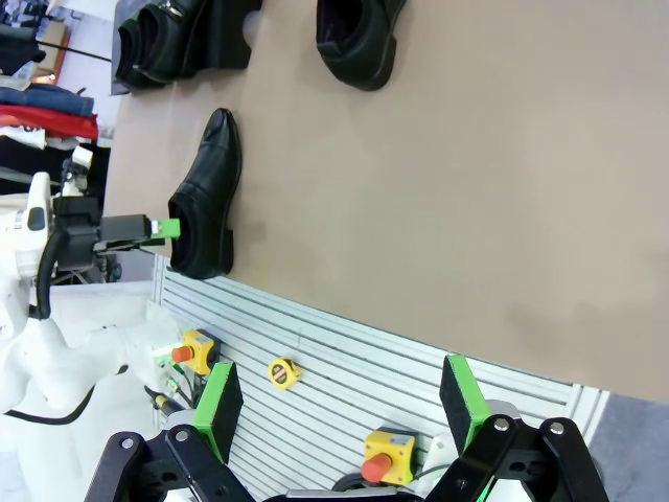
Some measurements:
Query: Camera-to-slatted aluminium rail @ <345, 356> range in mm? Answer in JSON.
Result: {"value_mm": 643}
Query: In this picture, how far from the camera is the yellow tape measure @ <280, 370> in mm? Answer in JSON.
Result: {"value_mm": 701}
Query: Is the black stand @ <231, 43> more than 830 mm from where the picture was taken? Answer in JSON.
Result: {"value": false}
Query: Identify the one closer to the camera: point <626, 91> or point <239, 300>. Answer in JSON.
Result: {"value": "point <626, 91>"}
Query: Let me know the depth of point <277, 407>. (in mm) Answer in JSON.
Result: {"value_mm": 739}
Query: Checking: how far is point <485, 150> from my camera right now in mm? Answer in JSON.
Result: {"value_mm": 376}
